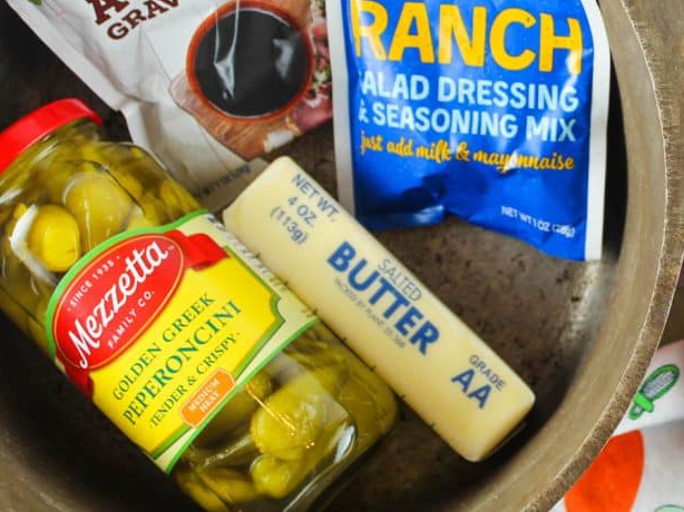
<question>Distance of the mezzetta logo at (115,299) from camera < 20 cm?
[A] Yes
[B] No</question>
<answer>[B]</answer>
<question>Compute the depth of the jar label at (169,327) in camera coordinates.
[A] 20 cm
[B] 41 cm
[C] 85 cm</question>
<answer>[B]</answer>
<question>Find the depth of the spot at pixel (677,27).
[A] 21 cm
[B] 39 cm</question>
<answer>[B]</answer>
